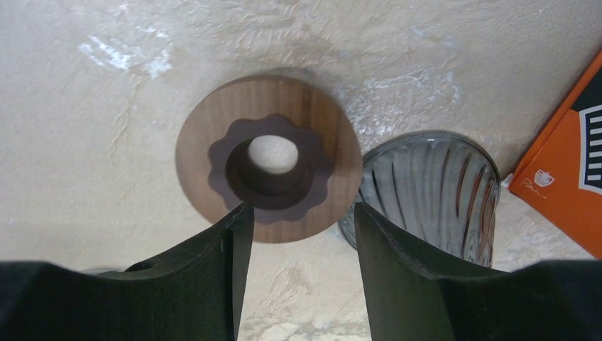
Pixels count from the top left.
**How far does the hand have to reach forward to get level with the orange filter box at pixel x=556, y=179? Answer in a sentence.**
In the gripper's forward direction, the gap from the tips to the orange filter box at pixel x=556, y=179 measures 20 millimetres.

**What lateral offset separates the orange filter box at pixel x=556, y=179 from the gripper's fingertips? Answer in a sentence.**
Relative to the jaws, the side-to-side position of the orange filter box at pixel x=556, y=179 is 137 millimetres to the right.

